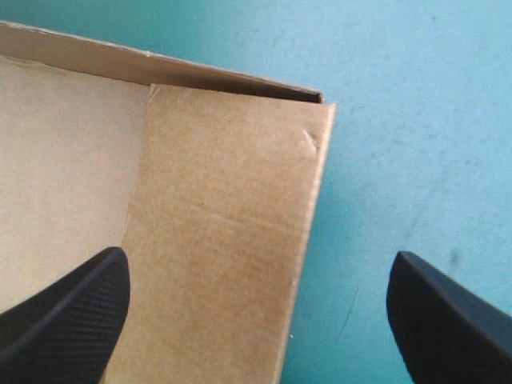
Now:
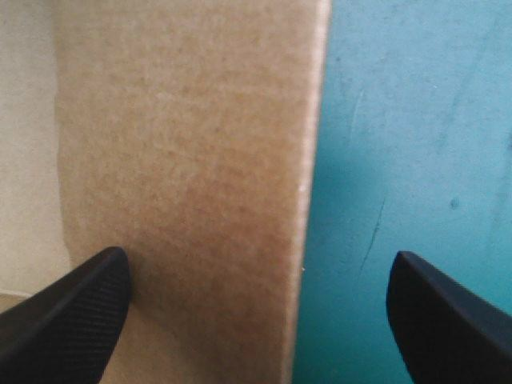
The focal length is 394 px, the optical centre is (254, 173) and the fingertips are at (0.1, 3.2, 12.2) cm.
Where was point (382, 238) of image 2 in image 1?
[354, 318]
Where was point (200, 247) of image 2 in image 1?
[226, 310]
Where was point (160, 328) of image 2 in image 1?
[188, 362]
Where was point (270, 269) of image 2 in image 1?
[271, 327]
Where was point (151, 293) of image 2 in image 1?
[185, 338]
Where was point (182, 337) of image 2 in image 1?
[205, 368]
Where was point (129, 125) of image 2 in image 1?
[188, 228]
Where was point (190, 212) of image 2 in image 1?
[222, 288]
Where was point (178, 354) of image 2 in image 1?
[200, 380]
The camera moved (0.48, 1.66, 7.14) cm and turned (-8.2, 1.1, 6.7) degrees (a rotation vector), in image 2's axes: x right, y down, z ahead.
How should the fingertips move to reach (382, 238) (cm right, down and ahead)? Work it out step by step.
In image 1: (354, 318)
Lens distortion: small
Without the rotation = (354, 318) rotated by (8.2, -1.1, -6.7) degrees = (355, 245)
Shift in x = 355 - 382 = -27 px
Pixels from centre = 355 - 254 = 101 px
Depth = (focal length × move right - pixels from centre × move ahead) / shift = (394 × 0.48 - 101 × 7.14) / (-27) = (189.12 - 721.14) / (-27) = -532.02 / (-27) = 19.7 cm
Right of the camera = (x - centre x) × depth / focal length = (382 - 254) × 19.7 / 394 = 6.4 cm
Down from the camera = (y - centre y) × depth / focal length = (238 - 173) × 19.7 / 394 = 3.2 cm
From the fingertips = (right, down, depth) - fingertips = (6.4, 3.2, 19.7) - (0.1, 3.2, 12.2) = (6.3, 0.0, 7.5) cm
Between the fingers? no
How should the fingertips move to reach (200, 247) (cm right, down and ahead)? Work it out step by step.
In image 1: (226, 310)
Lens distortion: small
Without the rotation = (226, 310) rotated by (8.2, -1.1, -6.7) degrees = (232, 252)
Shift in x = 232 - 200 = 32 px
Pixels from centre = 232 - 254 = -22 px
Depth = (focal length × move right - pixels from centre × move ahead) / shift = (394 × 0.48 - (-22) × 7.14) / 32 = (189.12 - (-157.08)) / 32 = 346.2 / 32 = 10.8 cm
Right of the camera = (x - centre x) × depth / focal length = (200 - 254) × 10.8 / 394 = -1.5 cm
Down from the camera = (y - centre y) × depth / focal length = (247 - 173) × 10.8 / 394 = 2.0 cm
From the fingertips = (right, down, depth) - fingertips = (-1.5, 2.0, 10.8) - (0.1, 3.2, 12.2) = (-1.6, -1.2, -1.4) cm
Between the fingers? maybe
